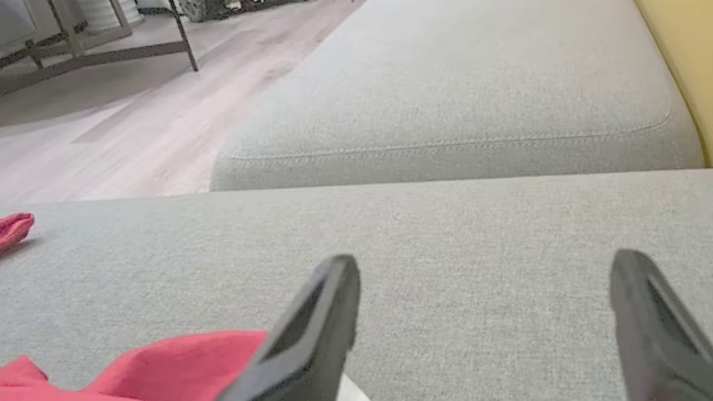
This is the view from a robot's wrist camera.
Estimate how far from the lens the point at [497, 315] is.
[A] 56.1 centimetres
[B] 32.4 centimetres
B
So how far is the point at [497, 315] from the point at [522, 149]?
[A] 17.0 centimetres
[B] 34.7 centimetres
B
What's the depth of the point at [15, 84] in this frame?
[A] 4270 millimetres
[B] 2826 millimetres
B
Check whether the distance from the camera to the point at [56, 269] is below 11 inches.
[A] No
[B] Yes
A
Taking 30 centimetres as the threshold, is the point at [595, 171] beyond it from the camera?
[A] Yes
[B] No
A
